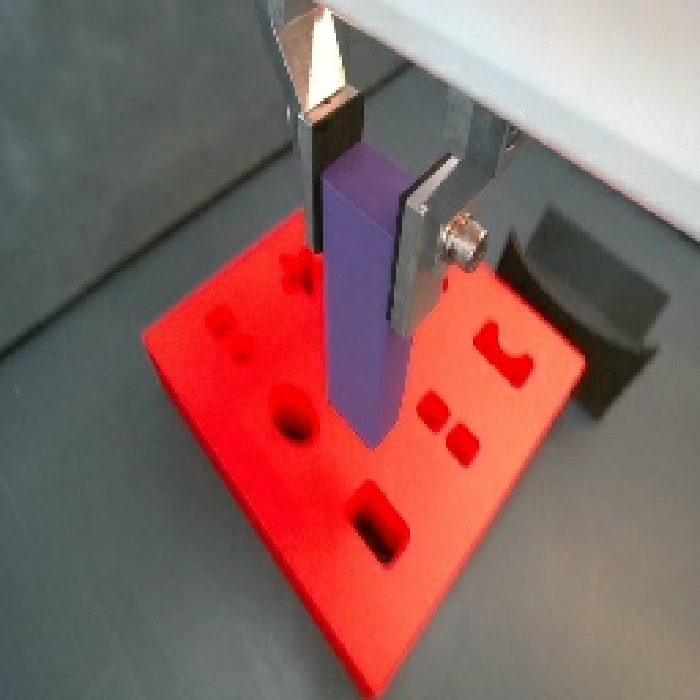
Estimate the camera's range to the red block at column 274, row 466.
26.4cm
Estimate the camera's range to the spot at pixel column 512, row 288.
35.3cm
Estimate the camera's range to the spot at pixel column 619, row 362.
31.0cm
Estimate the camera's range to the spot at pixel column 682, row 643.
27.6cm
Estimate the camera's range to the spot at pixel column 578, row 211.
45.6cm
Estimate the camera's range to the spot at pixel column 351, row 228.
13.4cm
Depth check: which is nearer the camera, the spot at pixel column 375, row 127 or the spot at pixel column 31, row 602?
the spot at pixel column 31, row 602
